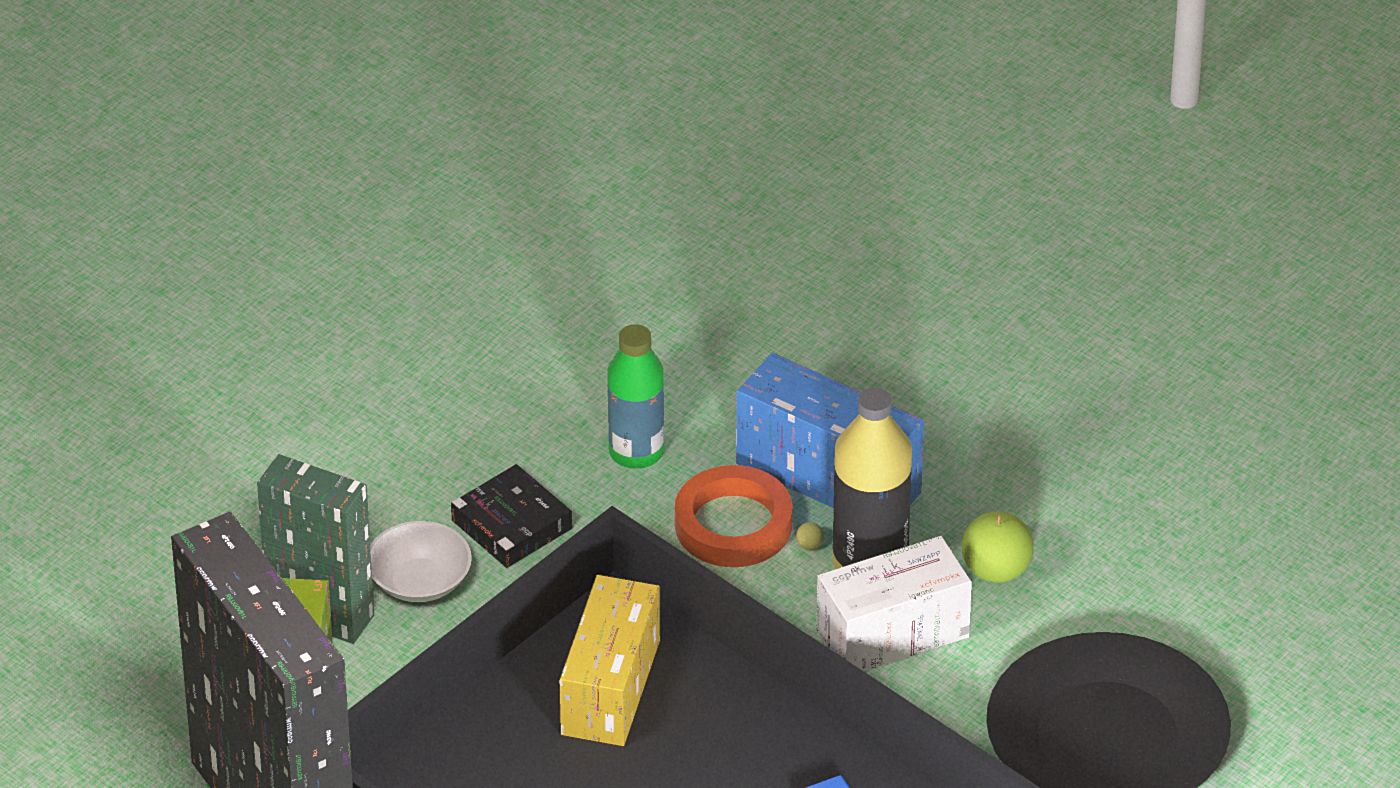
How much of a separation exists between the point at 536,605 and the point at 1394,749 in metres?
0.785

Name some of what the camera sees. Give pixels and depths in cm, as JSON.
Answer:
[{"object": "box", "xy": [894, 604], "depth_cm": 529.4}]

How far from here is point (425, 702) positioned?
5.279 meters

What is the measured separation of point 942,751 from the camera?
5.196 meters

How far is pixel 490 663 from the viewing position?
533.4 cm

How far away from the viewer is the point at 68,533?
546.2cm

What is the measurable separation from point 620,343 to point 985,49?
2.286ft

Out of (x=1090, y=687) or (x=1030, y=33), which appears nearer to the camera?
(x=1090, y=687)

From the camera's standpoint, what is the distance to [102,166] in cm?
582.3

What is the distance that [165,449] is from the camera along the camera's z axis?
5.541 metres

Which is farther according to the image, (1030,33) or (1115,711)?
(1030,33)

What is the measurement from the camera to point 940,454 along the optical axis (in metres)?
5.535

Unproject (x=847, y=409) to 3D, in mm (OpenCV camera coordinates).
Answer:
(136, 14, 5440)

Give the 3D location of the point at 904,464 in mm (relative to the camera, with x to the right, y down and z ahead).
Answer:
(185, 64, 5321)

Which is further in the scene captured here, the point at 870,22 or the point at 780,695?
the point at 870,22

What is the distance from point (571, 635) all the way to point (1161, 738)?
0.546m

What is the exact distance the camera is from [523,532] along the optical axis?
17.806 feet

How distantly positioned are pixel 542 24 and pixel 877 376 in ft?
1.997
